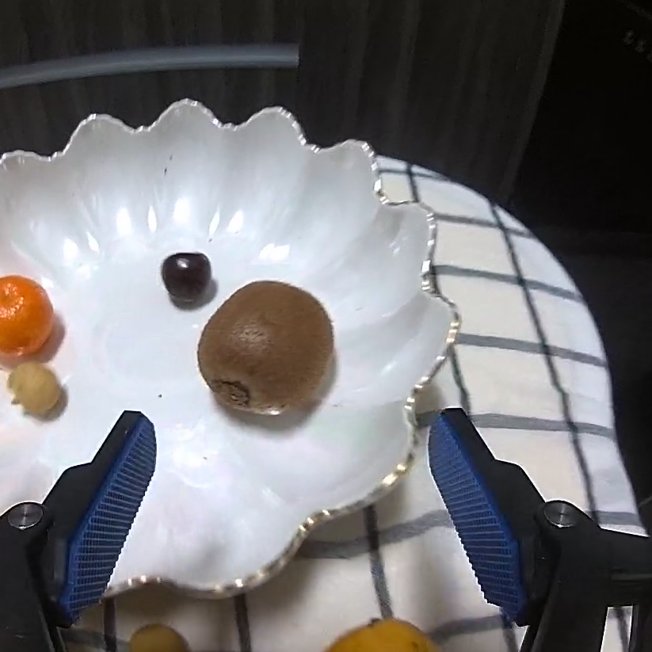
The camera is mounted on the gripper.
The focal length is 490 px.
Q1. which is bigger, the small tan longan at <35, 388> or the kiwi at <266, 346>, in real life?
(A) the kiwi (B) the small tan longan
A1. (A)

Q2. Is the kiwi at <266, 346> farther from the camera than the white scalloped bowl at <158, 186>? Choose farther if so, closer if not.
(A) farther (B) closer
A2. (B)

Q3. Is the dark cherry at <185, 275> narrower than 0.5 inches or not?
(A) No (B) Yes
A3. (A)

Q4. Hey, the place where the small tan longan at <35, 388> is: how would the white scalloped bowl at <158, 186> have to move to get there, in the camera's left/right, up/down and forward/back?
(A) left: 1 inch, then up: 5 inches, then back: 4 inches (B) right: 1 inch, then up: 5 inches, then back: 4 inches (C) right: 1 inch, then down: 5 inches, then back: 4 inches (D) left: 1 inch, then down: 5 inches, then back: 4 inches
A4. (D)

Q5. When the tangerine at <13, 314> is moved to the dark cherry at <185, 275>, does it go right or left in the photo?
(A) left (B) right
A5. (B)

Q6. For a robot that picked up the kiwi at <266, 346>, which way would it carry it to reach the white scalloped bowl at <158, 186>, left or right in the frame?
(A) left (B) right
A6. (A)

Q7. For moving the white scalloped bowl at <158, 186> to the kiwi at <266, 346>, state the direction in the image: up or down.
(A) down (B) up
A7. (A)

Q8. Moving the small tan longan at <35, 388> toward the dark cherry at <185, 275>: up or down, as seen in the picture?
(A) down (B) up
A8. (B)

